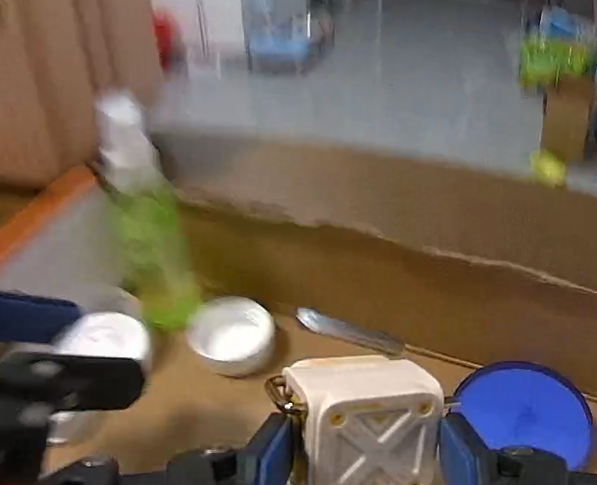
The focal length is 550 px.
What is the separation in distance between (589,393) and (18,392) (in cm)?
23.9

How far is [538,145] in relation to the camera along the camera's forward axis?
196.5 cm

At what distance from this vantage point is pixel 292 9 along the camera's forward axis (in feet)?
10.069

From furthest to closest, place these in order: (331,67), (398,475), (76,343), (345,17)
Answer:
(345,17) → (331,67) → (76,343) → (398,475)

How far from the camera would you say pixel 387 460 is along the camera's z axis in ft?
0.430

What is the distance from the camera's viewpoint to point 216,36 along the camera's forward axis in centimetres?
272.0

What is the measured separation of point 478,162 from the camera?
1892 millimetres

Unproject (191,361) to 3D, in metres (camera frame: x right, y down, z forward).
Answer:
(-0.057, 0.061, 0.280)

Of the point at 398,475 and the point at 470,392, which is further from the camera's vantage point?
the point at 470,392

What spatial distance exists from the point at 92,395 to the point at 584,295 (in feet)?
0.620

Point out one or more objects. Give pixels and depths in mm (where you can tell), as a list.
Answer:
- metal utensil [351,329]
- white puck [107,336]: 205 mm
- blue round lid [525,414]: 217 mm

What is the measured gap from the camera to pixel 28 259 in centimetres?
26.8

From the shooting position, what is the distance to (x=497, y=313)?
231mm

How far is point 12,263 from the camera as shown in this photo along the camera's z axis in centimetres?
26.0

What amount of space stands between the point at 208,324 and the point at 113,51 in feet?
0.824

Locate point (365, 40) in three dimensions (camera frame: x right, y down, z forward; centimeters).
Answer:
(36.2, -119.0, 305.8)

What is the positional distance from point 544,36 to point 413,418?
2589 mm
